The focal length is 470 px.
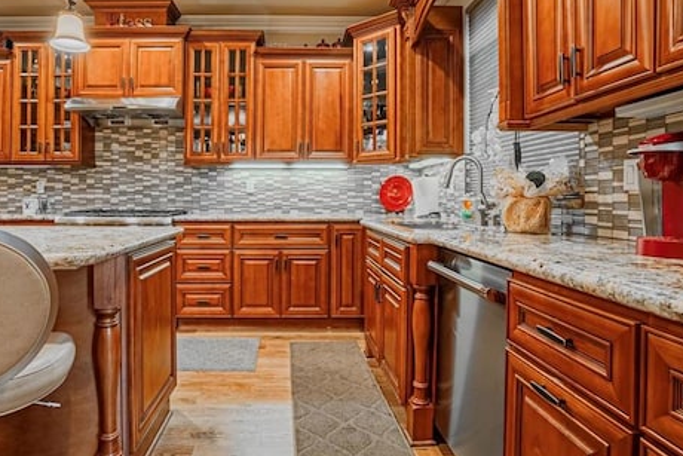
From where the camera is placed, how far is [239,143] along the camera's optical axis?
4040 mm

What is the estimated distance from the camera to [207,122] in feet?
13.2

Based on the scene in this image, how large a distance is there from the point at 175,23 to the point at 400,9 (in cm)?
206

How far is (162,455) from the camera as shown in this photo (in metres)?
1.92

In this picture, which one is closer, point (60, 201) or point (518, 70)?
point (518, 70)

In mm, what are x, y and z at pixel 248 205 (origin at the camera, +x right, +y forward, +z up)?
(-877, 4371, 212)

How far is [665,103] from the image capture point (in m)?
1.52

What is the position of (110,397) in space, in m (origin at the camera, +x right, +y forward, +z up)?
(-0.76, 1.53, -0.55)

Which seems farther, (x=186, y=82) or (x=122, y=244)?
(x=186, y=82)

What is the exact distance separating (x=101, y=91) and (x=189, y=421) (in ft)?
9.59

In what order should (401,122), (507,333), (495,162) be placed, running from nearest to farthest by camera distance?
(507,333) < (495,162) < (401,122)

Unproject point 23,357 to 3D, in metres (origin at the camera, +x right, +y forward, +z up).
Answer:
(-0.70, 1.00, -0.28)

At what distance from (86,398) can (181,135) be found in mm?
3207

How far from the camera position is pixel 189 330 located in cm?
378

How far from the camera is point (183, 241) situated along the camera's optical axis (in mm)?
3746

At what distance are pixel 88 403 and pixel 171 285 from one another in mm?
744

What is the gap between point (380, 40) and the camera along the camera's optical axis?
12.7 ft

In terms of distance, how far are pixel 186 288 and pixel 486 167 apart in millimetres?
2424

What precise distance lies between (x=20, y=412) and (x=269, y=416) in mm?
1138

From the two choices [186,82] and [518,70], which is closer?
[518,70]

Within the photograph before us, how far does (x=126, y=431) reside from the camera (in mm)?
1656

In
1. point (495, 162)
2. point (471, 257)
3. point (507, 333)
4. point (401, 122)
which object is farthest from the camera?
point (401, 122)

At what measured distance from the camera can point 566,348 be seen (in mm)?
1101
